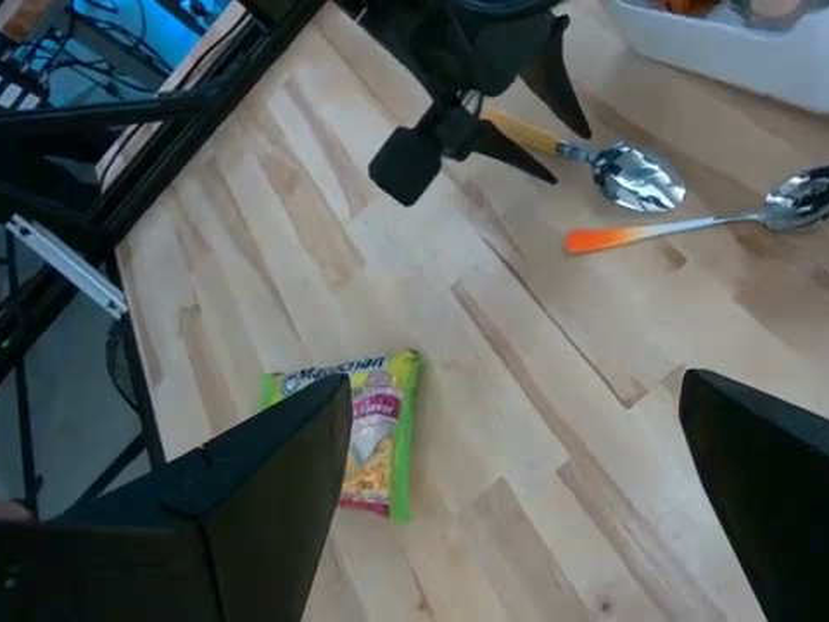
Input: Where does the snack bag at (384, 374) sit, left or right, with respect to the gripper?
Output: Left
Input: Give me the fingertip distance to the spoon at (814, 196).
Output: 262 millimetres
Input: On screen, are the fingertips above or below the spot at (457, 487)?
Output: Above
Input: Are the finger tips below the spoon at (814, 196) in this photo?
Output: Yes
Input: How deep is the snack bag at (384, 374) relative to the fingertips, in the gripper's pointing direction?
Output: 252 millimetres
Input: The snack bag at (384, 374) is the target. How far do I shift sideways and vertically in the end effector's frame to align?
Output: Left: 75 millimetres; down: 123 millimetres
